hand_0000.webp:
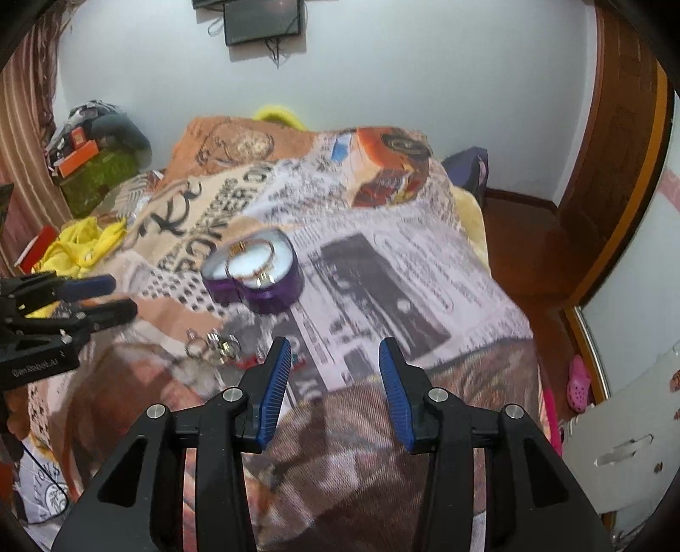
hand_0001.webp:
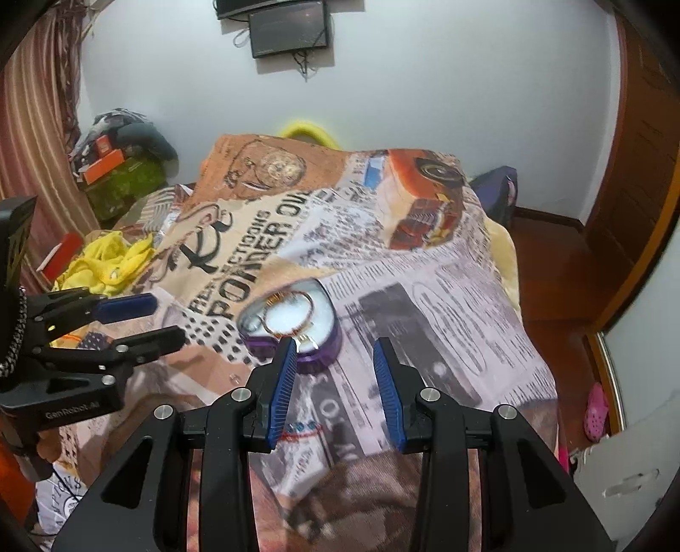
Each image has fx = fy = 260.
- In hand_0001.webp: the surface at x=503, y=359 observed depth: 21.2 cm.
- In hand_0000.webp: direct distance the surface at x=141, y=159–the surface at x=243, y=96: 88.1 cm.
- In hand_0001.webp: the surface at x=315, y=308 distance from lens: 25.8 cm.
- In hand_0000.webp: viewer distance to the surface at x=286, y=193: 37.3 cm.
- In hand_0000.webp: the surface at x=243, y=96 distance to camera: 112.7 cm.
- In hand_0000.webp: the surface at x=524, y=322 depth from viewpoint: 20.9 cm.
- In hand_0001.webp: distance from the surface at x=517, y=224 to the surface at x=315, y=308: 177.1 cm.
